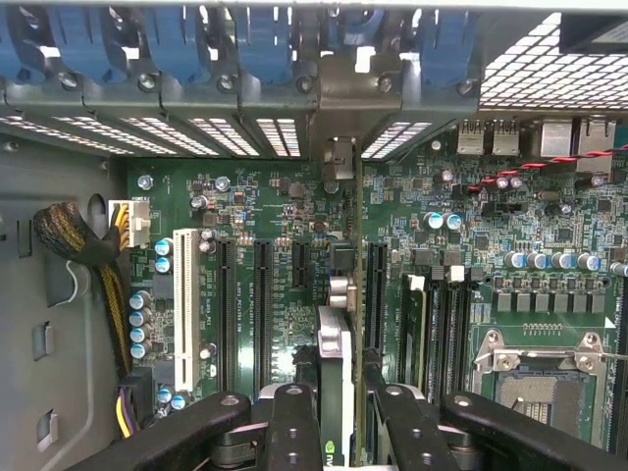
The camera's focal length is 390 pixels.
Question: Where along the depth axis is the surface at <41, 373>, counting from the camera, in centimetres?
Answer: 15.7 centimeters

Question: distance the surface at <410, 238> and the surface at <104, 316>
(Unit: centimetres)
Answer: 16.9 centimeters

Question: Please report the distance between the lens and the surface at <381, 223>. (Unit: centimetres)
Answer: 21.1 centimeters

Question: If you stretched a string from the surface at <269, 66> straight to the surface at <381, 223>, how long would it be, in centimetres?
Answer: 13.4 centimeters

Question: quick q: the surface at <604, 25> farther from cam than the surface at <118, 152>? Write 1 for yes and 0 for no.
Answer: 0

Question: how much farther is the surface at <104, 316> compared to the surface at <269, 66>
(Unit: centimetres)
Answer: 11.3 centimeters

